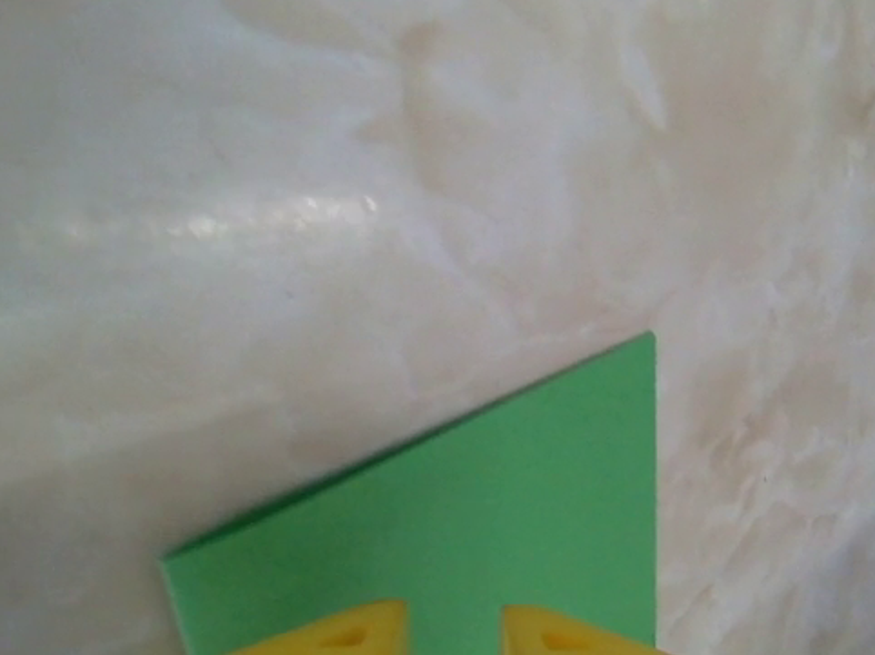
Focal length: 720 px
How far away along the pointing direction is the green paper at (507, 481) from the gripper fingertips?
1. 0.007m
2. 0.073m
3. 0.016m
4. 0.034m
4
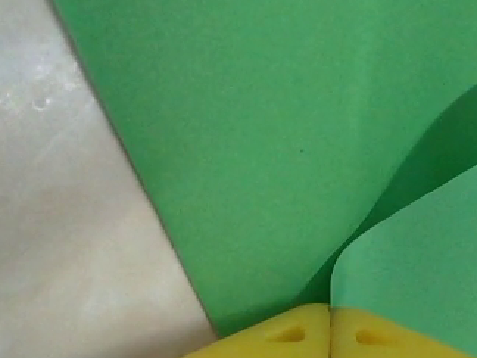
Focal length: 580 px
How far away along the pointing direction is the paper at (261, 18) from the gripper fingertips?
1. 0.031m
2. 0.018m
2
